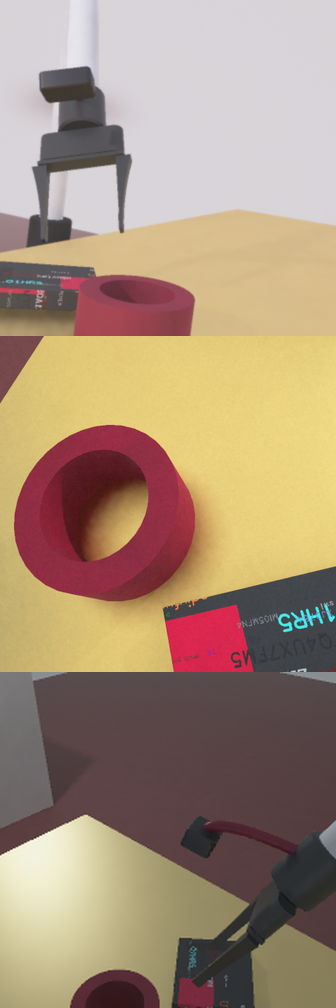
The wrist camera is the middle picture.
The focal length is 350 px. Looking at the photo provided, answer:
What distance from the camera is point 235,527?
243 mm

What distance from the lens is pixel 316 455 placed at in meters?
0.245

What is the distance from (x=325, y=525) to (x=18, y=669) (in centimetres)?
23.5

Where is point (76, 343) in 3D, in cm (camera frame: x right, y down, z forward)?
(-9.1, -15.9, 35.1)

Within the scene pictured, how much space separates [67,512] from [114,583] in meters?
0.087

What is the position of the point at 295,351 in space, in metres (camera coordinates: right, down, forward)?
(0.102, -0.122, 0.278)

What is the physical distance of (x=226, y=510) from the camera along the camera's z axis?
0.818ft

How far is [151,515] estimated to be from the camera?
21.1 centimetres

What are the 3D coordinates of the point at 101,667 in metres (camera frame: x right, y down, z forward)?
(-0.045, 0.110, 0.237)

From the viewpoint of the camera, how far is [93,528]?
274mm

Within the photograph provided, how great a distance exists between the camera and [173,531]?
20.8 centimetres

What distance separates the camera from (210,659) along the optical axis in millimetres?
199

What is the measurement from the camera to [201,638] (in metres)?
0.204

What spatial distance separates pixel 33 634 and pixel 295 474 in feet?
0.726

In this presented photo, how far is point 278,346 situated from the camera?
0.932 ft
